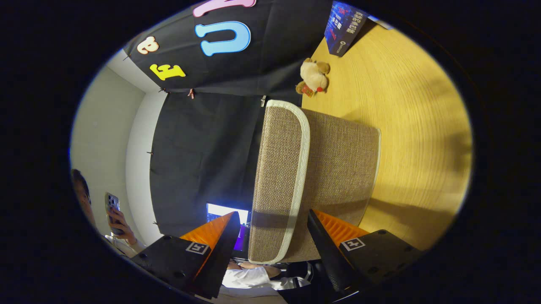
Which of the small tan plush toy at pixel x=315, y=77 and the box at pixel x=338, y=177 is at the greater distance from the camera? Use a full sentence.
Of the small tan plush toy at pixel x=315, y=77 and the box at pixel x=338, y=177, the one with the larger depth is the small tan plush toy.
How far away does pixel x=282, y=93 sit from the point where this was shot? Use a full sentence.
By my estimate, pixel x=282, y=93 is 965 mm from the camera.
is the camera less than 600 mm away from pixel x=251, y=92
No
Which one is deeper in the image, pixel x=314, y=120 or pixel x=293, y=89? Use a full sentence.
Looking at pixel x=293, y=89 and pixel x=314, y=120, the one further back is pixel x=293, y=89.
Distance of the small tan plush toy at pixel x=315, y=77 relative to pixel x=314, y=120? Use a full sentence.
As the crow flies, pixel x=314, y=120 to the small tan plush toy at pixel x=315, y=77 is 339 mm.
